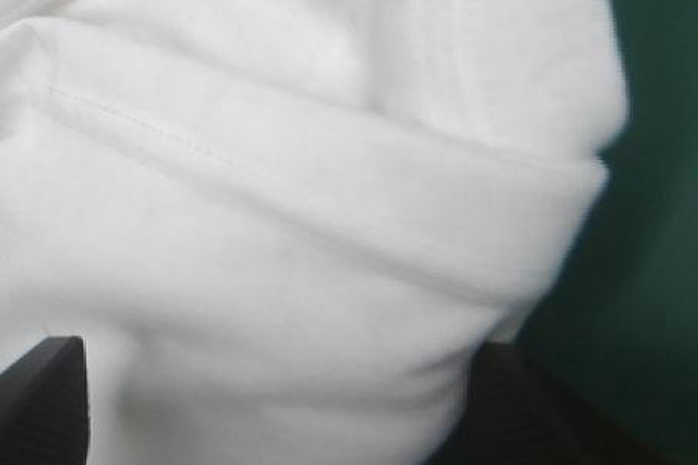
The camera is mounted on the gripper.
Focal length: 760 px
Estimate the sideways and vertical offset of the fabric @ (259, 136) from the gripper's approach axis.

3 millimetres left, 38 millimetres up

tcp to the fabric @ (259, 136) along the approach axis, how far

19 millimetres

